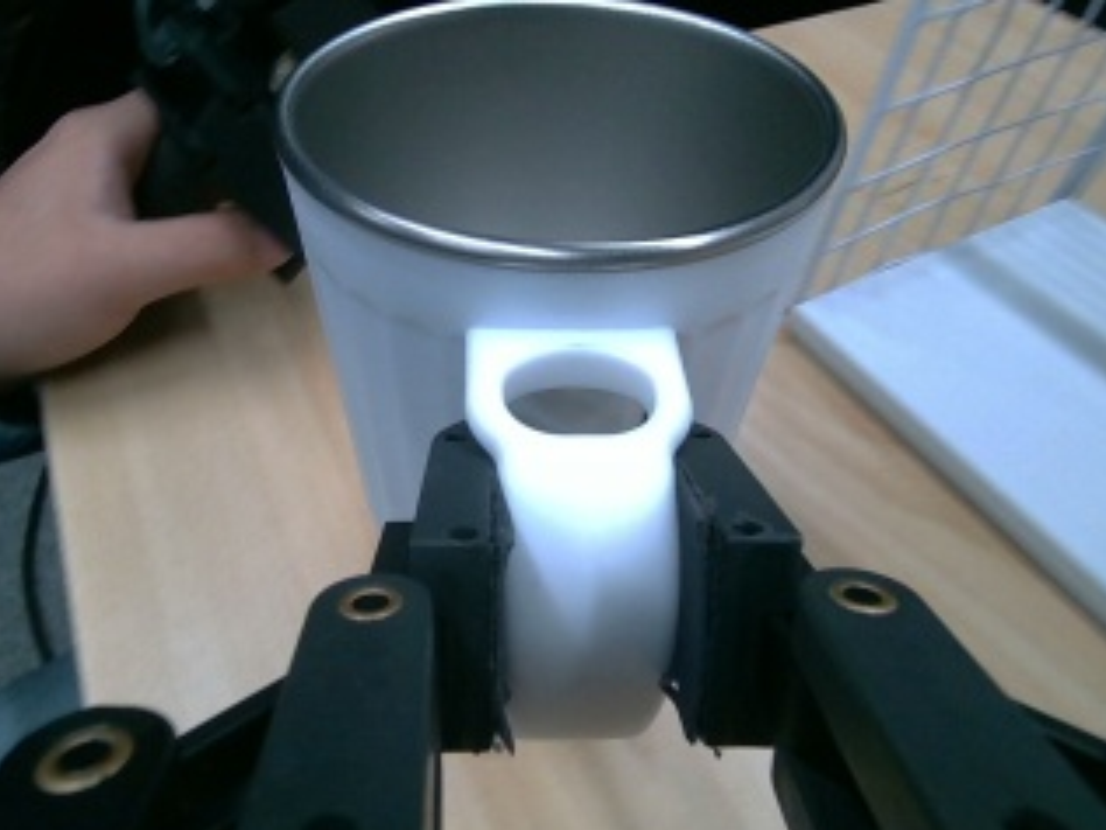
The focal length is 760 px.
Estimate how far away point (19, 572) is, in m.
0.968
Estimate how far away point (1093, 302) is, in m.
0.277
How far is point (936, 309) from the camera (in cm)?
27.4
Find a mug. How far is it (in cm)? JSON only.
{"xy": [631, 281], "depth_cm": 8.8}
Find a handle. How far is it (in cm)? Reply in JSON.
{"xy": [586, 481], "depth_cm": 7.7}
